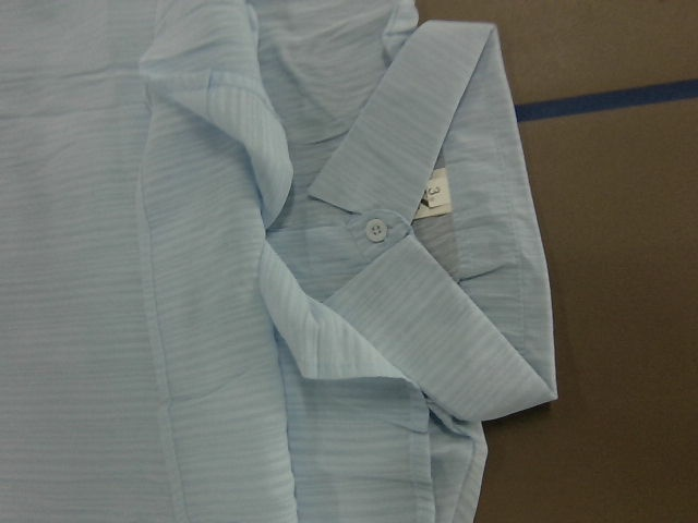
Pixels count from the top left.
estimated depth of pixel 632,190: 251 millimeters
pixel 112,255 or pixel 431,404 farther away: pixel 112,255
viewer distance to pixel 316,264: 279 millimeters
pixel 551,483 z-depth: 238 millimeters
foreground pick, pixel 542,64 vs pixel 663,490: pixel 663,490
